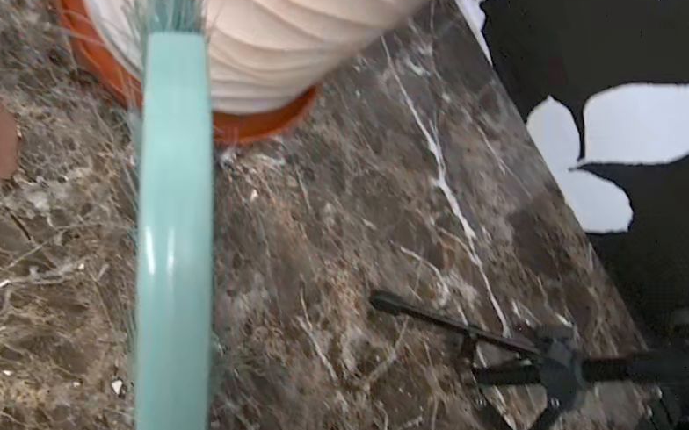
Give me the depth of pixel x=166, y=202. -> From the lens, pixel x=166, y=202 is about 0.070 metres away.
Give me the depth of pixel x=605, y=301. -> From the lens, pixel x=605, y=301 is about 0.661 metres away.
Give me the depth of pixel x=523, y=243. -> From the lens, pixel x=523, y=243 is about 0.600 metres away.
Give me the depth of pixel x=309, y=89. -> From the lens, pixel x=309, y=89 is about 0.380 metres away.
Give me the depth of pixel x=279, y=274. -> From the lens, pixel x=279, y=274 is about 0.404 metres away.
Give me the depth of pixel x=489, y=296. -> From the lens, pixel x=489, y=296 is about 0.548 metres away.
